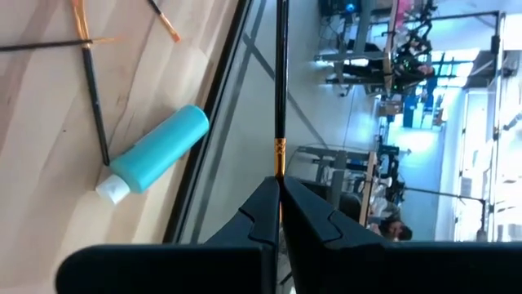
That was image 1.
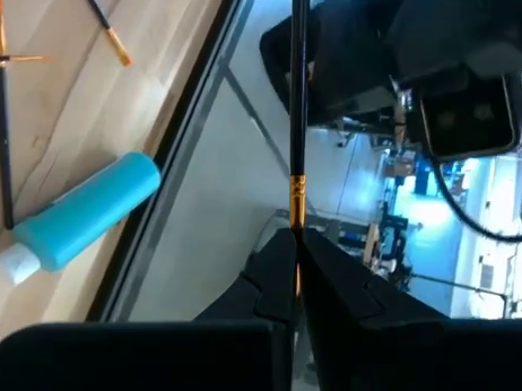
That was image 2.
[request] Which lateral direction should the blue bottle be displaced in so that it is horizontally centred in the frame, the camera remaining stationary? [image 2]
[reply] right
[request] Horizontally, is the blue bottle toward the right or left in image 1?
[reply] left
